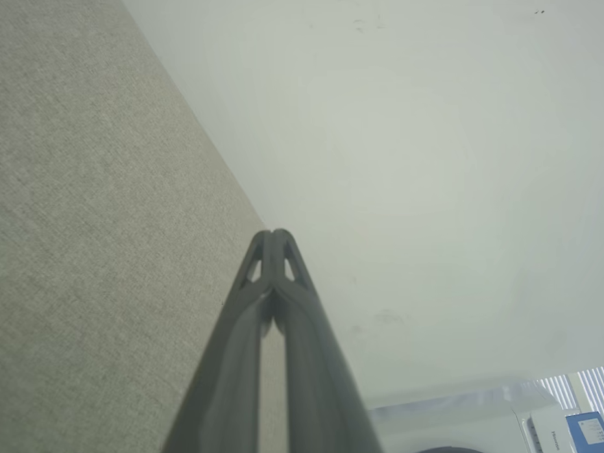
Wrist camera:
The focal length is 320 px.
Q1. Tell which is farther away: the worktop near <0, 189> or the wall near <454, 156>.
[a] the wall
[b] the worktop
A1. a

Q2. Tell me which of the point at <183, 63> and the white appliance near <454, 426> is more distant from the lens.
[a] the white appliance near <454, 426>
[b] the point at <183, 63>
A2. a

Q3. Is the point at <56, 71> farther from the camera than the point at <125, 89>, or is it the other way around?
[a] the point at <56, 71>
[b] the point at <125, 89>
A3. b

